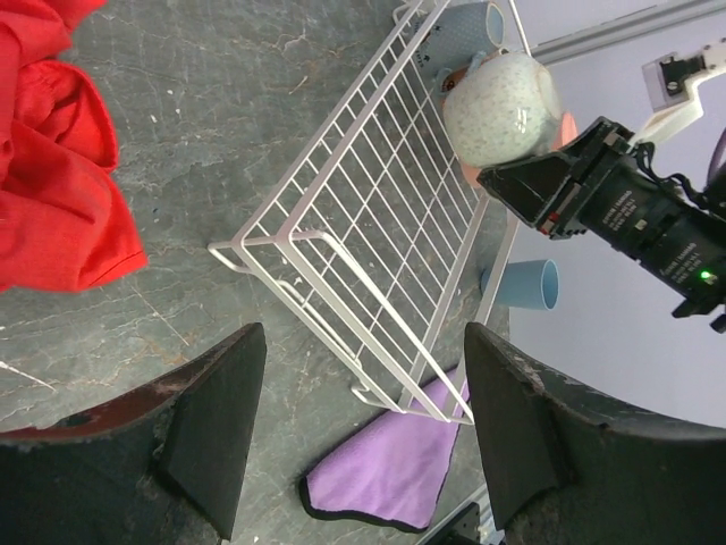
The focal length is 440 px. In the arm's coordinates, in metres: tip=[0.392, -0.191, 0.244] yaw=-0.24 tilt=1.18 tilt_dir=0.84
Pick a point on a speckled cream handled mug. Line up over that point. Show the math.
Speckled cream handled mug: at (503, 112)
Spot straight below the gripper: (108, 318)
Offset right in the image ≈ 0.235 m
Offset up in the image ≈ 0.169 m
Image right, in the arm's axes = (cos(yaw), sin(yaw)) = (cos(-0.24), sin(-0.24)) = (0.971, -0.238)
Image up, in the arm's axes = (-sin(yaw), cos(yaw)) = (0.238, 0.971)
Move = offset right × image right + offset up × image up = 0.235 × (0.971, -0.238) + 0.169 × (0.238, 0.971) = (0.268, 0.108) m
New position = tip + move = (0.392, -0.191) + (0.268, 0.108) = (0.660, -0.083) m
Length of the move = √(0.268² + 0.108²) = 0.289 m
Lined up before the move (within 0.02 m)? 0.289 ≥ 0.02, so no
